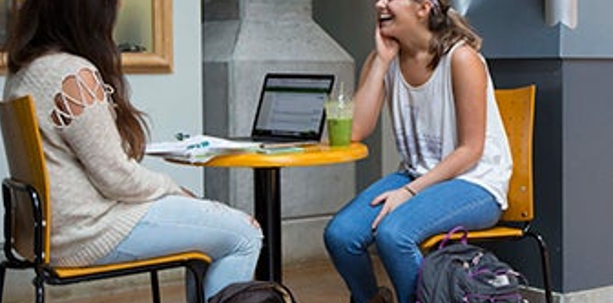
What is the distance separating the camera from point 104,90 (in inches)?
141

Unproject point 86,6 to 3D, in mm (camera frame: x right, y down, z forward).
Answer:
(-609, -403, 3593)

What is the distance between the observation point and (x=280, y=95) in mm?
4265

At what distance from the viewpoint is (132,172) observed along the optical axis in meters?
3.58

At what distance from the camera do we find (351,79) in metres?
7.25

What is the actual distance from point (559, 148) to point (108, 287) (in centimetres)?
260

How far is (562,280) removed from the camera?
4.34m

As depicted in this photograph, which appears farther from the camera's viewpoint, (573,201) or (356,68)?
(356,68)

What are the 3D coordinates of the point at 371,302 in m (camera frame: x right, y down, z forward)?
(0.22, 0.51, 4.30)

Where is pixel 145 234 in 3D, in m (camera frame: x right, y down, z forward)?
(-0.45, 0.23, 3.60)

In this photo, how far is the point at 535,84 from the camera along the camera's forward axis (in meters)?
4.43

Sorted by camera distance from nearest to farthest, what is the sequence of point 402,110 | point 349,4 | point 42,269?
point 42,269 < point 402,110 < point 349,4

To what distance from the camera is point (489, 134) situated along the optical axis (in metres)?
4.14

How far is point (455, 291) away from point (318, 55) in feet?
11.2

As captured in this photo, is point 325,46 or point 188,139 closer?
point 188,139

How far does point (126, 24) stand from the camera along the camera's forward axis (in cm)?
635

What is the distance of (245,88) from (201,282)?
3.03 m

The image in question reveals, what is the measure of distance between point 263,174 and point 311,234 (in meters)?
2.85

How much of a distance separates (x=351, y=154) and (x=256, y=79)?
297 cm

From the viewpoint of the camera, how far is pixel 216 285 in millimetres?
3763

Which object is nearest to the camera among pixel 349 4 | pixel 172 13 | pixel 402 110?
pixel 402 110

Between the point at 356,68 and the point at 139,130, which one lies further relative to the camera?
the point at 356,68

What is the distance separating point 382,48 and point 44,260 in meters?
1.36
